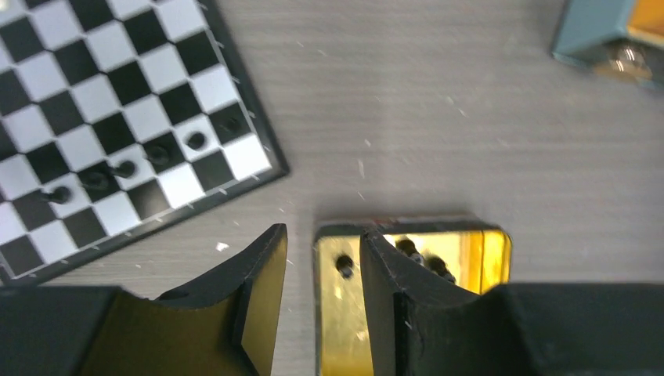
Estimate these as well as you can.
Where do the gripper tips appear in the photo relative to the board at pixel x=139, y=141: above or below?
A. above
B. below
B. below
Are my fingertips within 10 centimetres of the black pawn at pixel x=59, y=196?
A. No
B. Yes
A. No
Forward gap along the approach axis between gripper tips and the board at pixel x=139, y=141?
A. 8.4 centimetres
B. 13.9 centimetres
B. 13.9 centimetres
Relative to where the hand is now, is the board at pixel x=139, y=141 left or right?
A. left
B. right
A. left
